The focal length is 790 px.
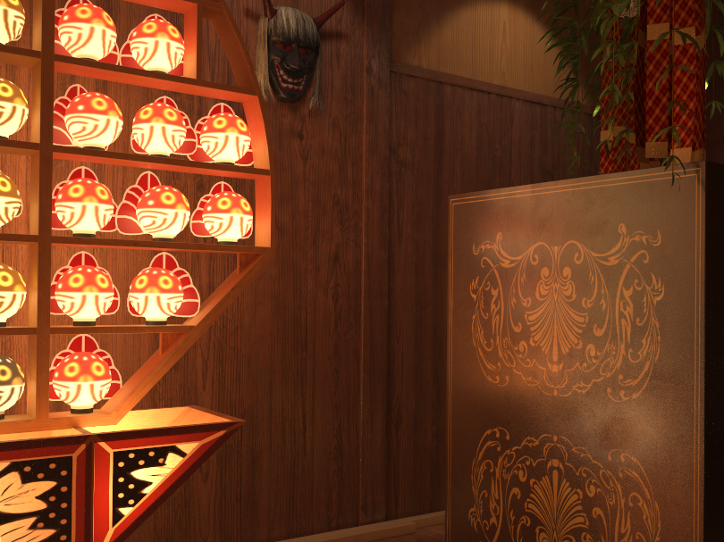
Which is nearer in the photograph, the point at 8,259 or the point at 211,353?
the point at 8,259

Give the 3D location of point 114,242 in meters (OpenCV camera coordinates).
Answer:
(-0.62, -0.07, 2.01)

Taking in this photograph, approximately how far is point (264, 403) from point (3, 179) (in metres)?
1.34

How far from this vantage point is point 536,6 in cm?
376

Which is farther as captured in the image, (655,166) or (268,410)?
(268,410)

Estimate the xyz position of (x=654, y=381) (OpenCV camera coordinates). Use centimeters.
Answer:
(66, 25, 177)

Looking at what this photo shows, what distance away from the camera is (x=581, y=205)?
1.94 m

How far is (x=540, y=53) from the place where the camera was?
376 centimetres

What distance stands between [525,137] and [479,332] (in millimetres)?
1754

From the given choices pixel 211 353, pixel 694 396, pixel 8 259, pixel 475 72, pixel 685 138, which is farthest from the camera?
pixel 475 72

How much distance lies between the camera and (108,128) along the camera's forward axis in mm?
2010

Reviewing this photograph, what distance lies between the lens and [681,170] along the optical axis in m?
1.73

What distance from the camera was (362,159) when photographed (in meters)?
3.19

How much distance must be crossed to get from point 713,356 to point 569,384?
369mm

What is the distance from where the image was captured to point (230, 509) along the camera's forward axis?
9.32 ft

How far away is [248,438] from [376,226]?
3.22ft

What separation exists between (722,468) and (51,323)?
6.47 ft

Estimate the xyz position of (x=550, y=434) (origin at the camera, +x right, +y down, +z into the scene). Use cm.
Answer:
(48, 42, 199)

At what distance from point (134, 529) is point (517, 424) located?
1.00m

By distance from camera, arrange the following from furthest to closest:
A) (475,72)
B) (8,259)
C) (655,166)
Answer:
(475,72)
(8,259)
(655,166)

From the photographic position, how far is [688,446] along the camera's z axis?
170 centimetres

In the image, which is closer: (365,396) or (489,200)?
(489,200)

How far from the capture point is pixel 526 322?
2.07m
